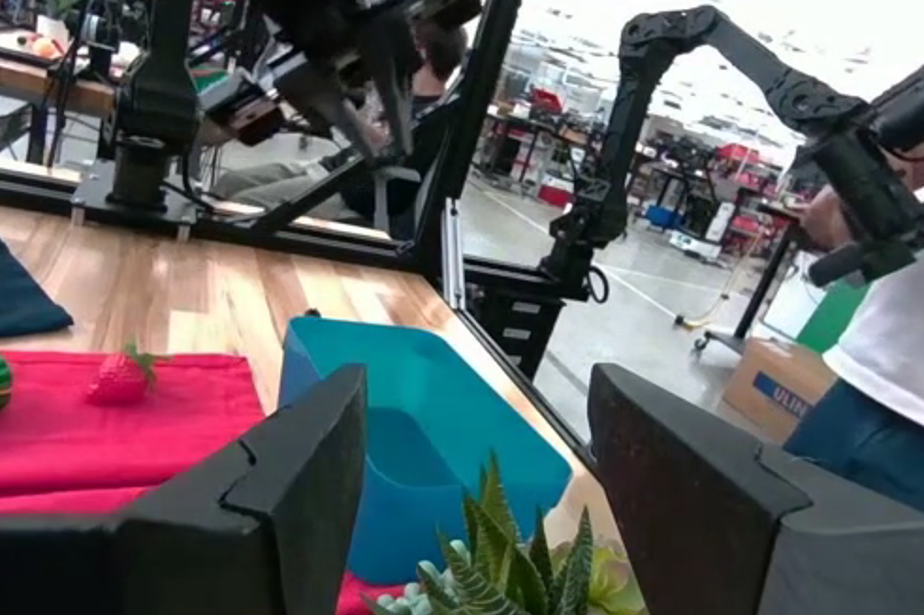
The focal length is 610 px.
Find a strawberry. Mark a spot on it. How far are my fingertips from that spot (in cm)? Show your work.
Where the fingertips would meet: pixel (491, 396), depth ≈ 11.0 cm
Strawberry: pixel (123, 384), depth ≈ 38.8 cm
Forward = object depth − fingertip depth = 38.8 − 11.0 = 27.8 cm
Right of the fingertips ≈ -20.9 cm
Down from the fingertips ≈ 4.2 cm
Total distance = √(forward² + right² + down²) = √(27.8² + (-20.9)² + 4.2²) = 35.0 cm
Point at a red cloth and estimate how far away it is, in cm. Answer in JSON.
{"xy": [57, 454], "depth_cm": 32.7}
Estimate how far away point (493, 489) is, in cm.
21.5
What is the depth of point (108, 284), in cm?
54.6
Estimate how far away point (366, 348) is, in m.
0.46
